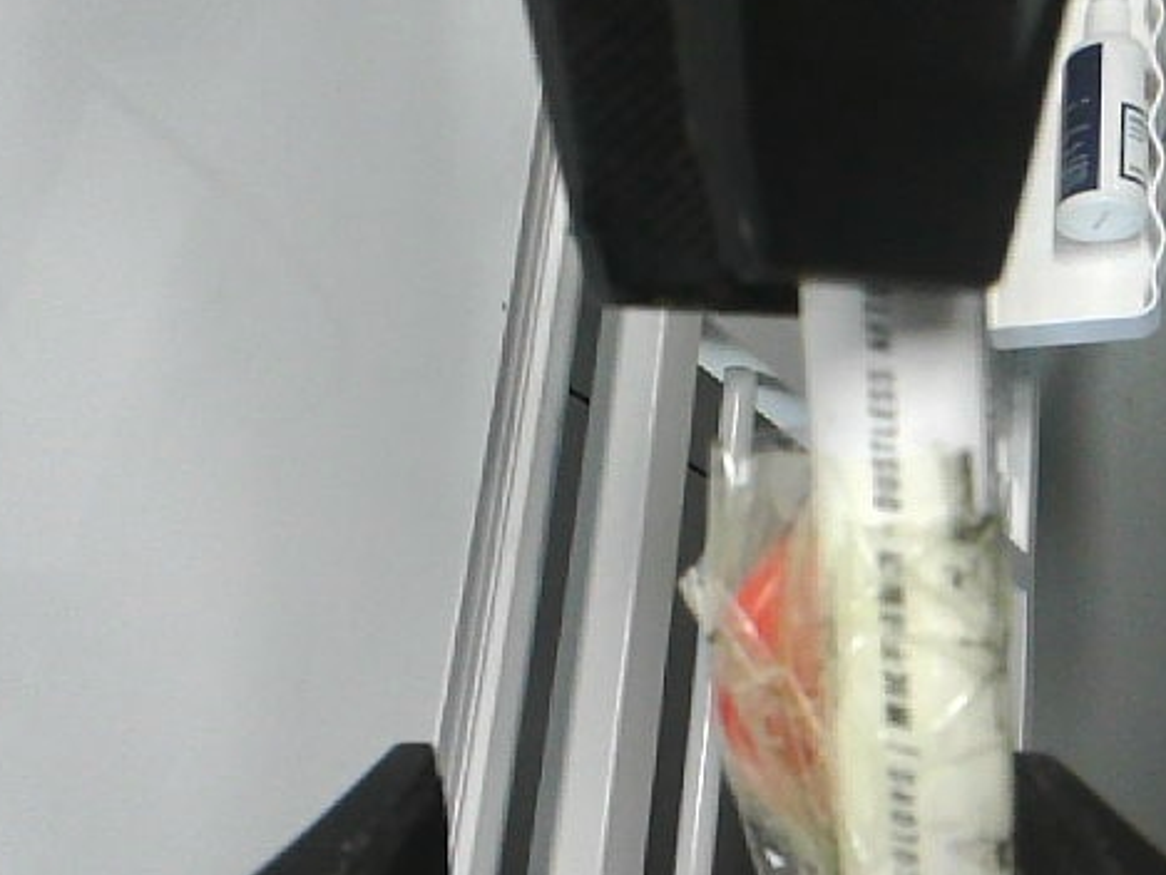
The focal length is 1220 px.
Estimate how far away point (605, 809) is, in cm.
26.9
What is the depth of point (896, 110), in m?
0.09
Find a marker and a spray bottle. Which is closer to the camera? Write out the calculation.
Marker: at (916, 764), depth ≈ 9.8 cm
Spray bottle: at (1095, 142), depth ≈ 56.3 cm
Compare the depths: 9.8 < 56.3
Closer: marker
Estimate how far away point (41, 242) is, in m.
0.28
